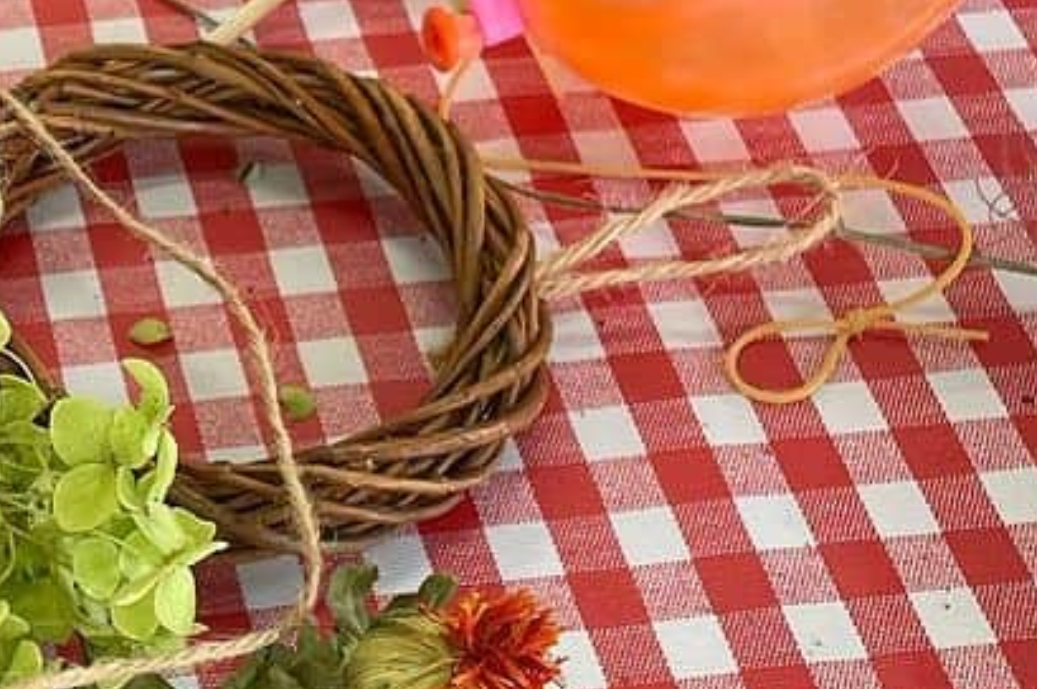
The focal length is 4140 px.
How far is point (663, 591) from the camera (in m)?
0.73
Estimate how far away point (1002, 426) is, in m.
0.76
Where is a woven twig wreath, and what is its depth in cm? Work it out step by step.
Location: (302, 122)
Edge pixels: (6, 122), (538, 406)
Span in the image = sqrt((538 - 6)^2 + (406 - 122)^2) = 603 px
Real span ≈ 11.2 cm
Depth = focal length * real span / span in the image = 4140 * 11.2 / 603 = 76.9 cm
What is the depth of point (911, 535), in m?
0.74
